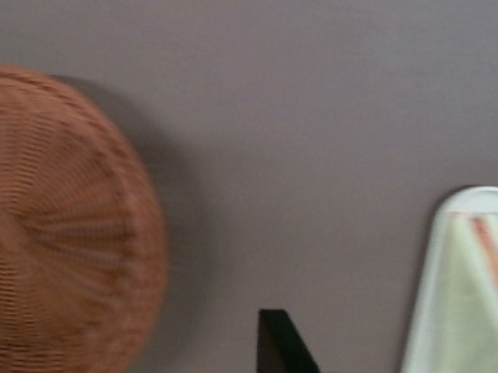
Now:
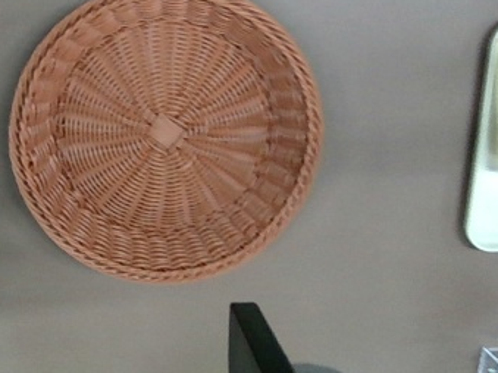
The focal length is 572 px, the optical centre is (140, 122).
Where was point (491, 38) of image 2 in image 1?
[441, 208]
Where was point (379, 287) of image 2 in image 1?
out of view
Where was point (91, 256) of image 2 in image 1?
out of view
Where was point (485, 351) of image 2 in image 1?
out of view
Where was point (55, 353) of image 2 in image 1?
out of view
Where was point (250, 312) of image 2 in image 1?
on the gripper
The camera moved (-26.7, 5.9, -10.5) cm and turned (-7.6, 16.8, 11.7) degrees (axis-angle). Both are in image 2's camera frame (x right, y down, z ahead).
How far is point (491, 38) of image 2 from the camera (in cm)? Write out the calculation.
Same point in image 1: (441, 208)
Lens distortion: small
Corrected for the turn = (441, 208) rotated by (7.6, -16.8, -11.7) degrees = (253, 87)
Disparity in x = 253 - 491 = -238 px
Pixels from centre = 253 - 140 = 113 px
Depth = (focal length * move right - pixels from centre * move ahead) / disparity = (572 * (-26.7) - 113 * (-10.5)) / (-238) = (-15272.4 - (-1186.5)) / (-238) = -14085.9 / (-238) = 59.2 cm
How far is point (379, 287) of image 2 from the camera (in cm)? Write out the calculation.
Same point in image 1: out of view, so can't triangulate
Estimated depth ~ 65.4 cm
